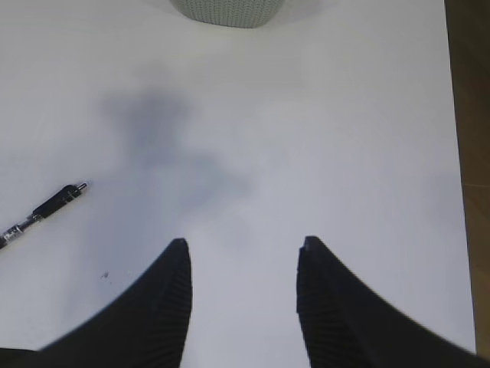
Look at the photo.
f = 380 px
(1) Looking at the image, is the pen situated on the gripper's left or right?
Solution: With respect to the fingers, the pen is located on the left.
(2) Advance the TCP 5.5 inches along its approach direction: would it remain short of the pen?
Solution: yes
